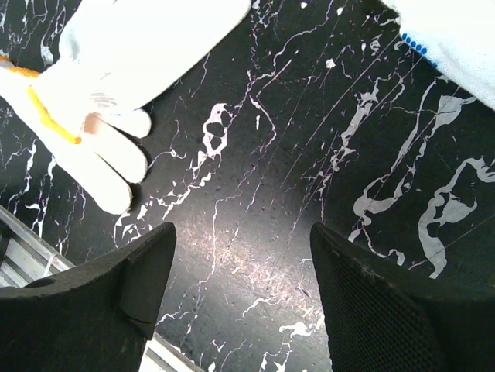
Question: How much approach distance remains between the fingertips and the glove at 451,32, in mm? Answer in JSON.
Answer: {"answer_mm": 99}

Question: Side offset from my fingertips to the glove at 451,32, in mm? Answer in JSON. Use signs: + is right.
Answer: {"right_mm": 120}

